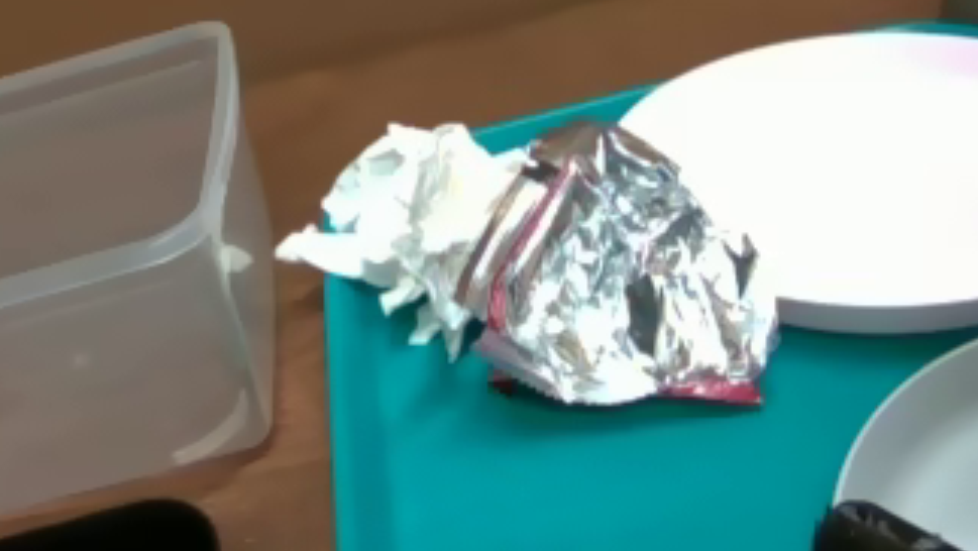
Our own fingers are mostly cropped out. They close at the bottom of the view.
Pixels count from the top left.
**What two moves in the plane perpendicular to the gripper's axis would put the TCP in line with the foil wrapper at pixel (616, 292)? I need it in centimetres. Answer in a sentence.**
It's 8.3 centimetres right and 9.0 centimetres down.

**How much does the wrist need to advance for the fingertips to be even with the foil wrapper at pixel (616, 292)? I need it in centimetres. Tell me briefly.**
About 18.9 centimetres, forward only.

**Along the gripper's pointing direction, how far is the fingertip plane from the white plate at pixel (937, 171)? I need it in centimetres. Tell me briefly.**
26.3 centimetres in the pointing direction.

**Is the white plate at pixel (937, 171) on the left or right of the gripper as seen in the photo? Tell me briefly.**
Right, no doubt.

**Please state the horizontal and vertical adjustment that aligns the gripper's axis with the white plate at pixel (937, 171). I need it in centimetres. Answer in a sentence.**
Move 22.2 centimetres right and 8.3 centimetres down.

